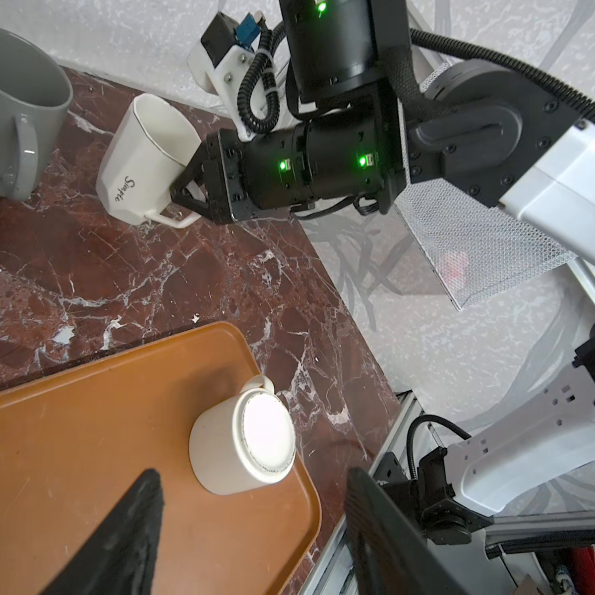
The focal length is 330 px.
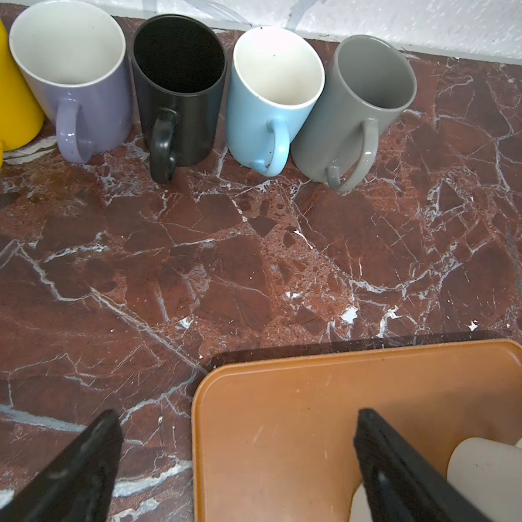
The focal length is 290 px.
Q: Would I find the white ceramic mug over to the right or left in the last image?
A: Right
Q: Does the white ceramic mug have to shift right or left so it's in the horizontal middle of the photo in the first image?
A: Right
